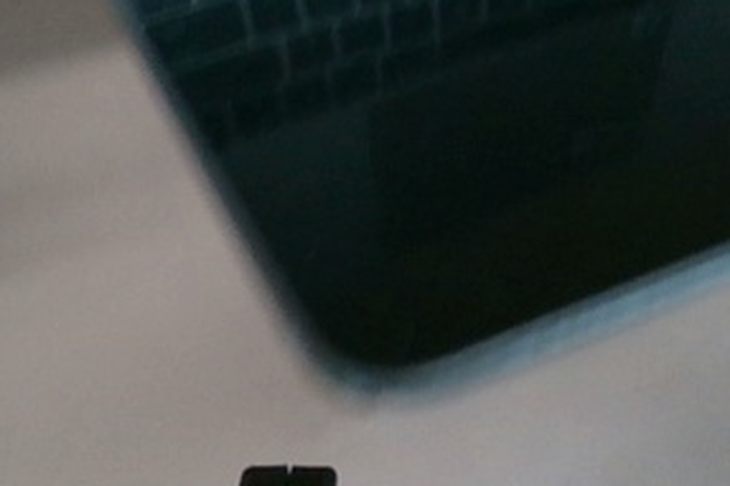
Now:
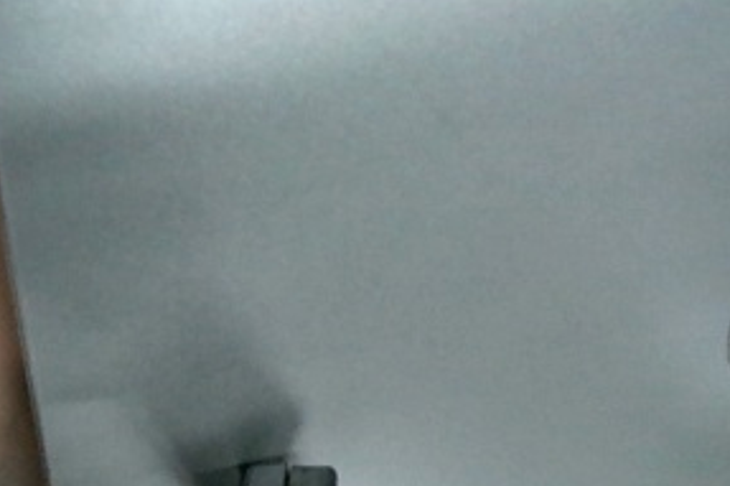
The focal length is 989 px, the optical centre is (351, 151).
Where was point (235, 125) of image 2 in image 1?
out of view
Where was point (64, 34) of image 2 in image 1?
out of view
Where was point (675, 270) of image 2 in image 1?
out of view
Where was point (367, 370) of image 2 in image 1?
out of view
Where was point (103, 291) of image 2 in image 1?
out of view
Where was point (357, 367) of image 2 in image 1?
out of view
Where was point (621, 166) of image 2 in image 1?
out of view
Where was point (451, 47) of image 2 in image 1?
out of view
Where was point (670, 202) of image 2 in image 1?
out of view
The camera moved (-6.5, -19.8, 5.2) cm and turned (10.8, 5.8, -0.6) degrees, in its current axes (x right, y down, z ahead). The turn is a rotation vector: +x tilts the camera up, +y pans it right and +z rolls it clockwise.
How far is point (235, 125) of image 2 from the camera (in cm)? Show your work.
Same point in image 1: out of view, so can't triangulate
Depth by eye ≈ 14.0 cm
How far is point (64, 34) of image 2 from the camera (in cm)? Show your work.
Same point in image 1: out of view, so can't triangulate
Depth by eye ≈ 12.4 cm
